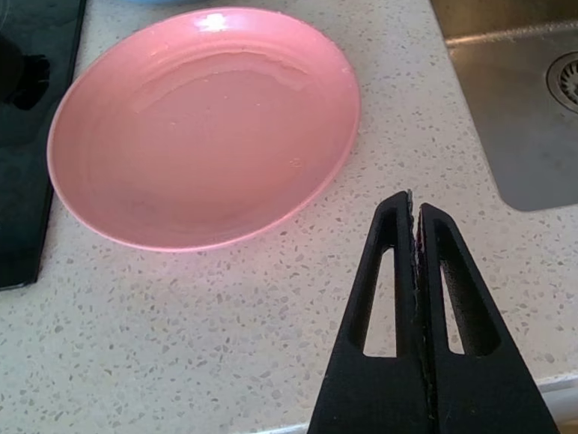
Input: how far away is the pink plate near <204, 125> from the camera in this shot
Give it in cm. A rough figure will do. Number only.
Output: 36
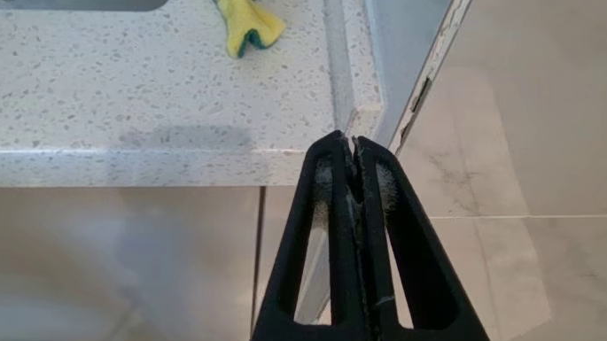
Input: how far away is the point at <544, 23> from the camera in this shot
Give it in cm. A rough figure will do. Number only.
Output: 19
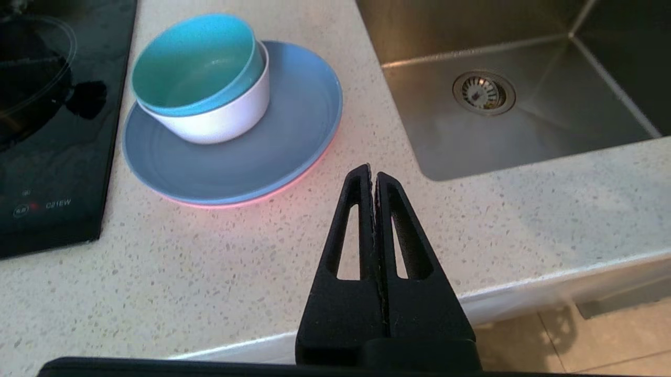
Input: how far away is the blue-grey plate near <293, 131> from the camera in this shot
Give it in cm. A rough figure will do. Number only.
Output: 33
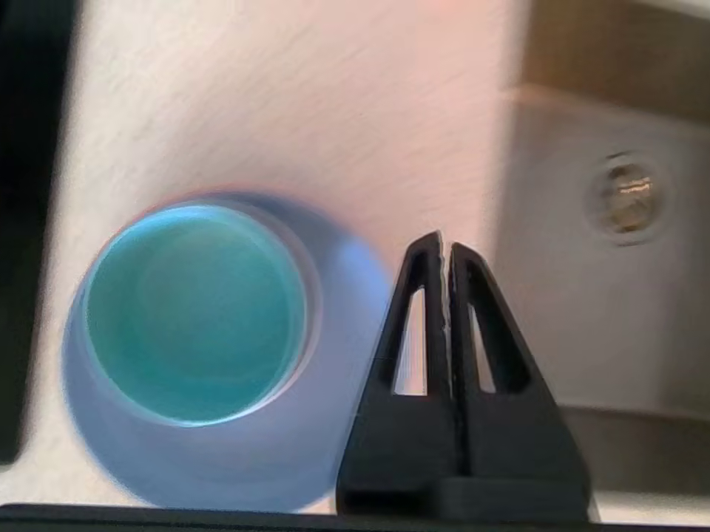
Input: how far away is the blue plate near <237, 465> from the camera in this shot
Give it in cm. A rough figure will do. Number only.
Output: 33
